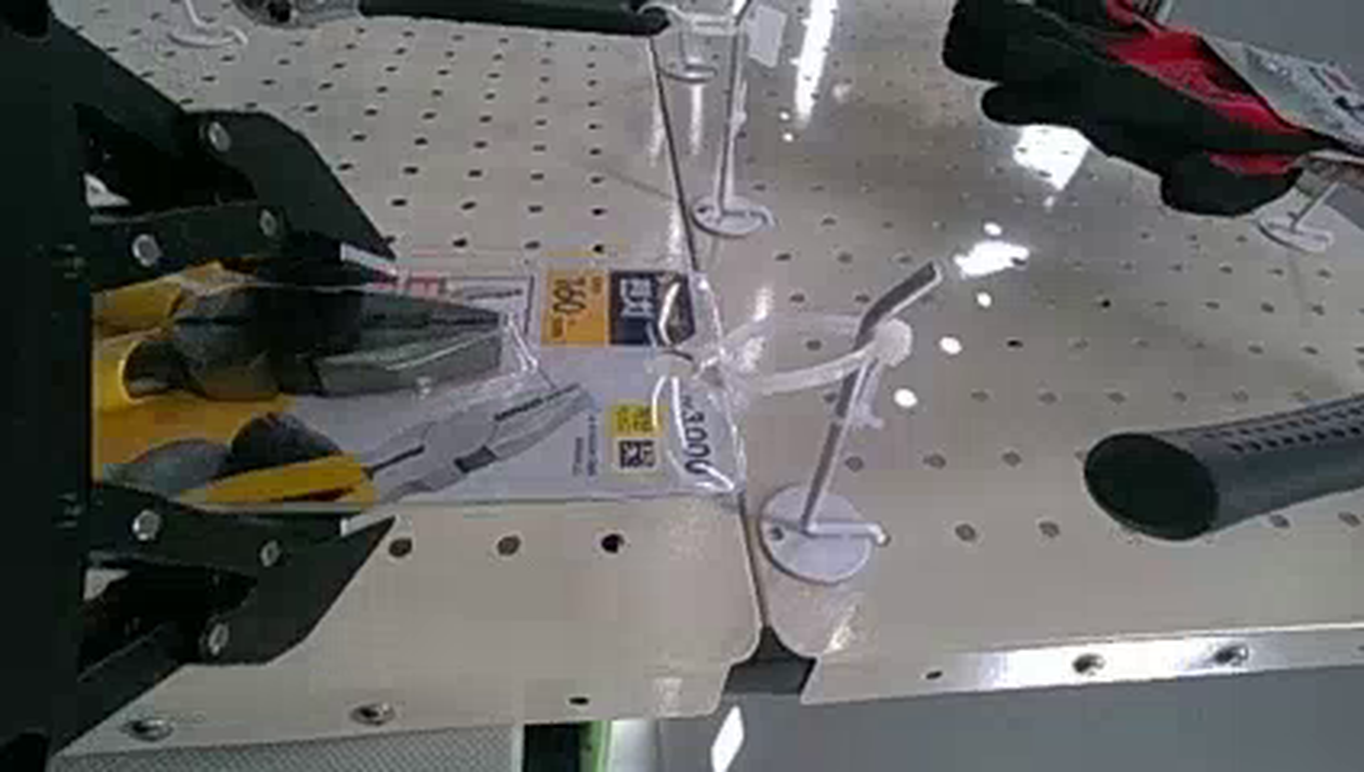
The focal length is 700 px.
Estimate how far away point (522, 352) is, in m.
0.138
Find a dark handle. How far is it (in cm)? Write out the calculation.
Position in the image: (1240, 464)
Edges: (1221, 427), (1236, 523)
Span in pixels = √((1236 - 1221)² + (523 - 427)²) = 97 px
Real span ≈ 1.6 cm
Depth = focal length × real span / span in pixels = 700 × 1.6 / 97 = 11.5 cm
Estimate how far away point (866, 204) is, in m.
0.355
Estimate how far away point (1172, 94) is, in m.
0.268
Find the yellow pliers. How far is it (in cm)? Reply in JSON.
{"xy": [287, 352], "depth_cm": 11.8}
